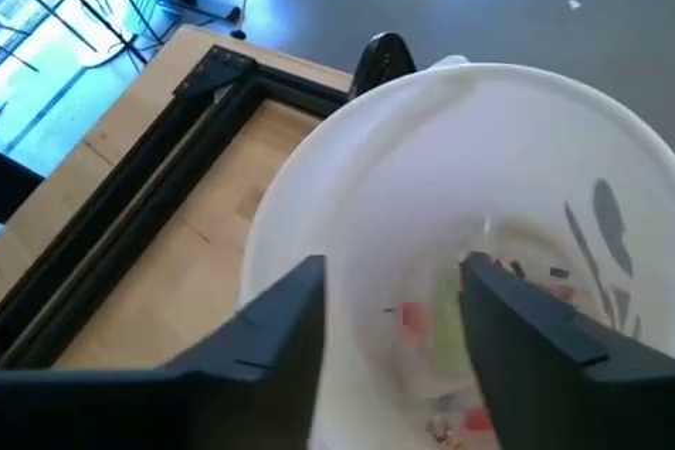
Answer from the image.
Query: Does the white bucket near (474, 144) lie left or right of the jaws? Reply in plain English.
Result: In the photo, the white bucket near (474, 144) is found to the right of the gripper.
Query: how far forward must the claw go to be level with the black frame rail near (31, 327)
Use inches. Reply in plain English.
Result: The approach-axis offset between the TCP and the black frame rail near (31, 327) is 7.3 inches.
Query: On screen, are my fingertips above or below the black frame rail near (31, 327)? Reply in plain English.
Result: In the photo, the fingertips are above the black frame rail near (31, 327).
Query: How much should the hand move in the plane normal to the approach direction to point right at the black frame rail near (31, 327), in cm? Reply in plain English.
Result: The sideways and vertical offset from the gripper's axis to the black frame rail near (31, 327) is 24.9 centimetres left and 15.4 centimetres down.
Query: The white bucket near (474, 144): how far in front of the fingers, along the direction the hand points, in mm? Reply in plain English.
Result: The white bucket near (474, 144) lies ahead of the gripper tips, along the gripper axis, by 103 millimetres.
